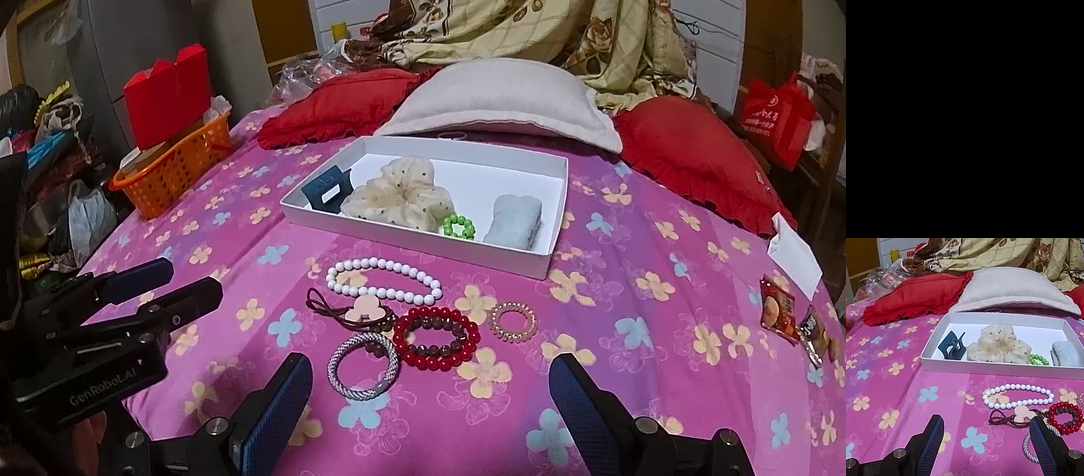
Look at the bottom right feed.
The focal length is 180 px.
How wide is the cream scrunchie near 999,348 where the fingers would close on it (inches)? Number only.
4.3
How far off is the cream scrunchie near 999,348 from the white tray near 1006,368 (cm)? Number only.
5.1
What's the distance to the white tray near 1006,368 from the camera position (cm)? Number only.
32.3
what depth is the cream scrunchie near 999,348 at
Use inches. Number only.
13.8
